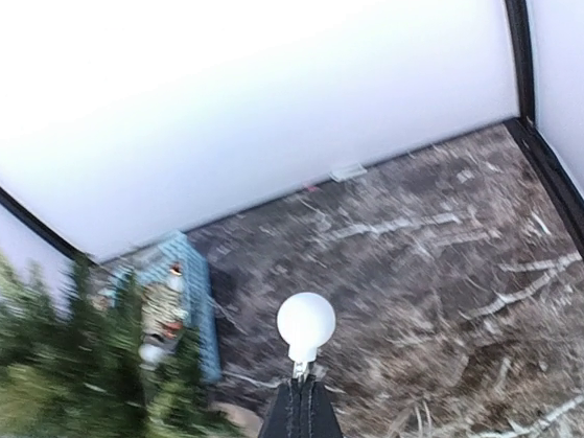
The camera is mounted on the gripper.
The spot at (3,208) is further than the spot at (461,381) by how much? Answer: 40.2cm.
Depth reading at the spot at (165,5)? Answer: 46.2cm.
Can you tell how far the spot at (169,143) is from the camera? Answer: 66.5cm.
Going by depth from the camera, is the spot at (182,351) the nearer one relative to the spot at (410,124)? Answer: Yes.
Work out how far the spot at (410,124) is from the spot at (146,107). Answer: 48.7cm.
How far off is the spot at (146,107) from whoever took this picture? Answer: 60.2cm.
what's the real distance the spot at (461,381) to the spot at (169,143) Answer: 63.3cm.
